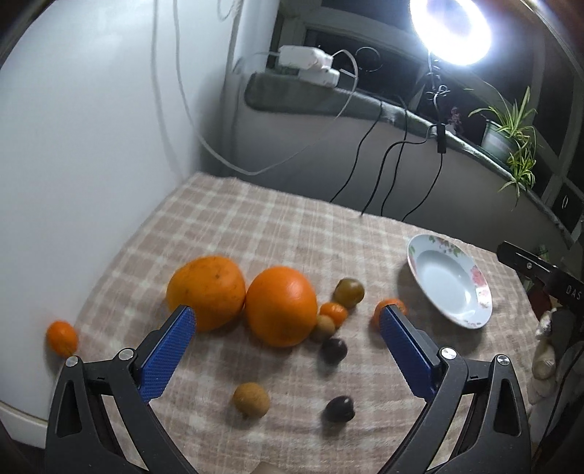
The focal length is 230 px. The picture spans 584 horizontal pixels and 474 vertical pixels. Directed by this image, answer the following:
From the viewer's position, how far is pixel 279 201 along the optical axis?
363mm

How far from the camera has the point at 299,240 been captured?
305 mm

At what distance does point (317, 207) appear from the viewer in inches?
14.58

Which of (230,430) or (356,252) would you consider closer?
(230,430)

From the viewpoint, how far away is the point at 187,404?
133mm

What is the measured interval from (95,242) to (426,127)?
2.002 feet

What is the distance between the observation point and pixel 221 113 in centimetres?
43.2

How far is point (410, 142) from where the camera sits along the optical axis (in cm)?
41.0

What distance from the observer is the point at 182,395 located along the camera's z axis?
0.454ft

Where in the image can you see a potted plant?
(511, 134)

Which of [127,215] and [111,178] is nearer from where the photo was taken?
[111,178]

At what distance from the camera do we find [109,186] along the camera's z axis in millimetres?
191

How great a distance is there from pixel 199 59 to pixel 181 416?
1.545ft

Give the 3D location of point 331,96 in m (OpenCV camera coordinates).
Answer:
(0.088, -0.297, 0.382)

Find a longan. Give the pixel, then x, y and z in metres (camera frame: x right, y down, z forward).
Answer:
(251, 399), at (-0.026, 0.114, 0.132)

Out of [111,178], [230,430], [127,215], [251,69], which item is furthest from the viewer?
[251,69]

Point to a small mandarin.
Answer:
(61, 337)

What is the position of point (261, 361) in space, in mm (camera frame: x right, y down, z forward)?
(-23, 106, 177)

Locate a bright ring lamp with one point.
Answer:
[453,26]

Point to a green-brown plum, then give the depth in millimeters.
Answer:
[349, 291], 227 millimeters

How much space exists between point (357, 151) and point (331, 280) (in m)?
0.323

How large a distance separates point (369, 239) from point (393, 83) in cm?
108.6
